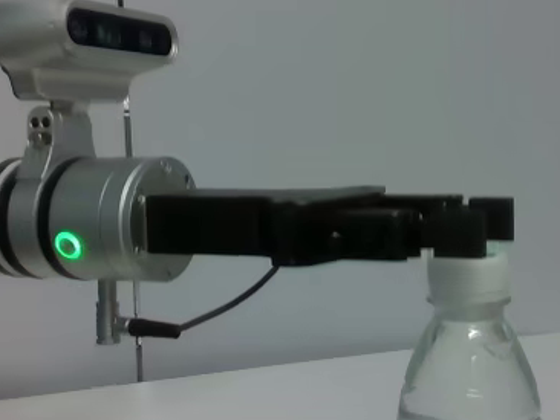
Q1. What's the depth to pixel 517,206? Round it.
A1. Roughly 0.80 m.

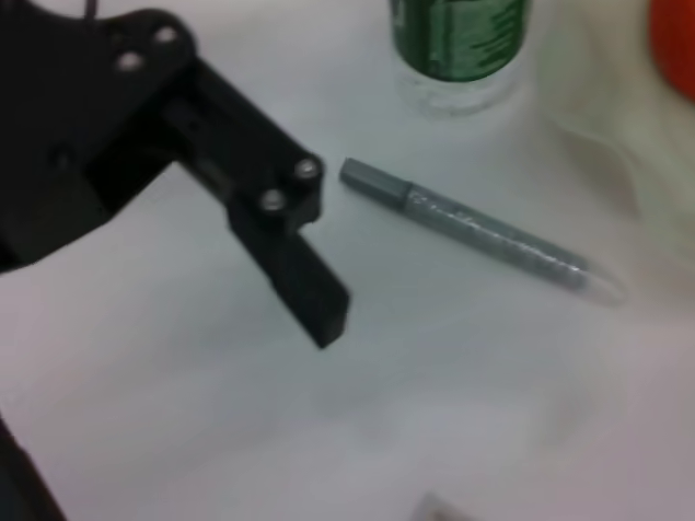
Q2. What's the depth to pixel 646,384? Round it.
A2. Roughly 0.26 m.

